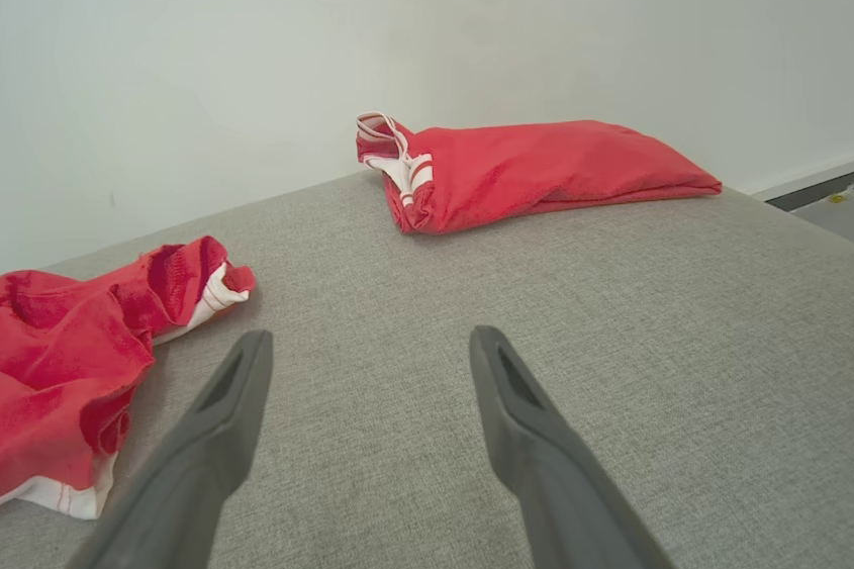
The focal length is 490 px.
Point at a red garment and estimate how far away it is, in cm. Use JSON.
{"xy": [471, 177], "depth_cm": 30.5}
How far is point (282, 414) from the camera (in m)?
0.215
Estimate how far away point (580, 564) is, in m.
0.065
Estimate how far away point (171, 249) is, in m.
0.274
